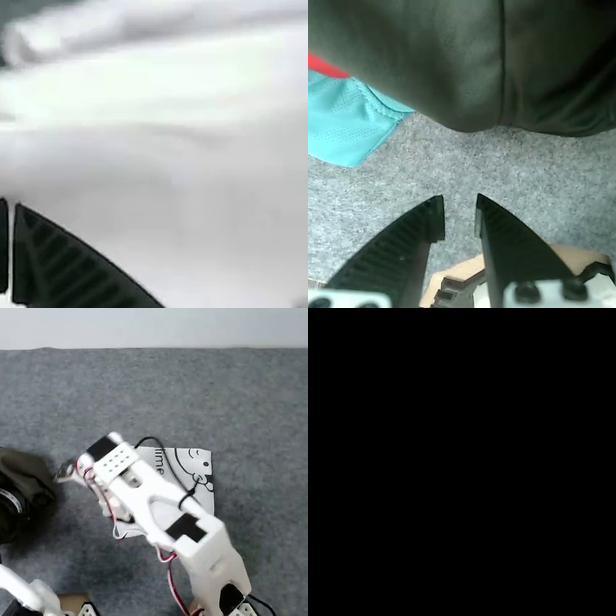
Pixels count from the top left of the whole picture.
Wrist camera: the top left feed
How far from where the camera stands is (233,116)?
127 millimetres

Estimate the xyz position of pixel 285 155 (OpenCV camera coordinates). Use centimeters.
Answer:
(2.6, 0.0, 13.3)

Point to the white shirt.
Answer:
[247, 187]

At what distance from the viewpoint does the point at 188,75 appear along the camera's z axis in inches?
4.75

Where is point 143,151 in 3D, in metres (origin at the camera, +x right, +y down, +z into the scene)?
(-0.002, -0.001, 0.134)

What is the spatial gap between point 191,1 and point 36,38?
31 millimetres

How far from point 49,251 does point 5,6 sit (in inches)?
1.94

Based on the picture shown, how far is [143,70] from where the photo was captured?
120 millimetres

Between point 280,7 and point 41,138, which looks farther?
point 41,138

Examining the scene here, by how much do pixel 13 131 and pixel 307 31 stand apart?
2.42 inches

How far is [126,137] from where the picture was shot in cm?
13.2

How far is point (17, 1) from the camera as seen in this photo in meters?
0.121

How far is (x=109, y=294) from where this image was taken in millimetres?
105

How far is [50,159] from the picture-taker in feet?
0.443

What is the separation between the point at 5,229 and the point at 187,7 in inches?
2.17

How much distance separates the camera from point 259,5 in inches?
4.43
